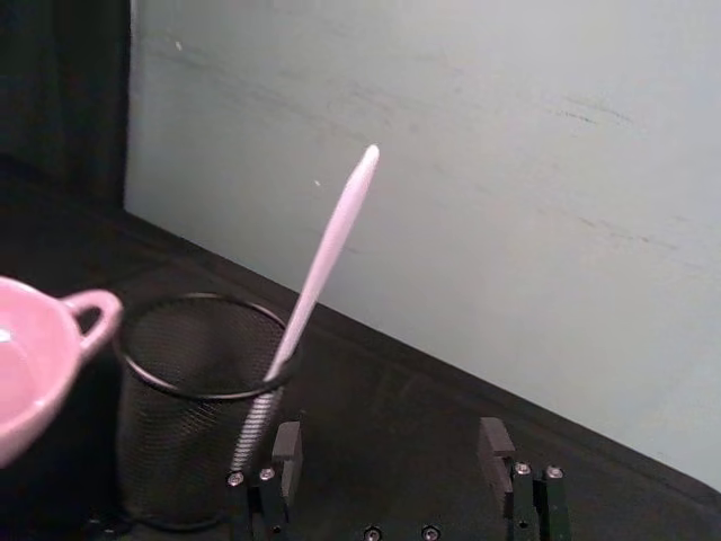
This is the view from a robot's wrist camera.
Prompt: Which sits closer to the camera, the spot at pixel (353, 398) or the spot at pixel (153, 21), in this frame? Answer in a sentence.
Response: It's the spot at pixel (353, 398).

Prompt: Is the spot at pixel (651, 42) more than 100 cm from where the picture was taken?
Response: No

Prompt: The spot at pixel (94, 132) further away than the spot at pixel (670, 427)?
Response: Yes

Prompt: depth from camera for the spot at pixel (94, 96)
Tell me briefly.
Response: Estimated at 81 cm.

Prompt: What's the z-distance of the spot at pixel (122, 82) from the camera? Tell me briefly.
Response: Somewhere near 82 cm.

